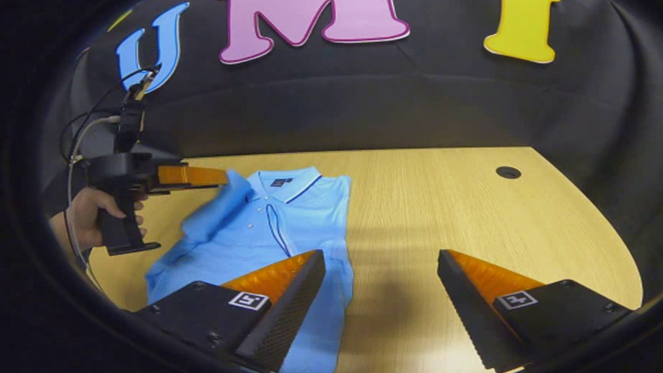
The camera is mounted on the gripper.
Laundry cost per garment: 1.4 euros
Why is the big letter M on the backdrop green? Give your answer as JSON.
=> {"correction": "The letter M is pink, not green."}
Give me the depth of the light blue polo shirt at pixel x=256, y=239. Roughly is fine.
=> 34 cm
Checking: how far is the wooden table at pixel x=467, y=209 from my camera right now? Roughly is fine.
=> 30 cm
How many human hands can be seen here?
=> Just one hand
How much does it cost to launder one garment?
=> 1.4 euros
Give me the depth of the point at x=458, y=57. Roughly is fine.
=> 30 cm
From this vantage point, how far off is the point at x=407, y=138? Roughly is fine.
=> 51 cm
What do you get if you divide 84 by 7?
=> Dividing 84 by 7 gives 12.
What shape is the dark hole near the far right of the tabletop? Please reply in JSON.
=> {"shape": "oval"}
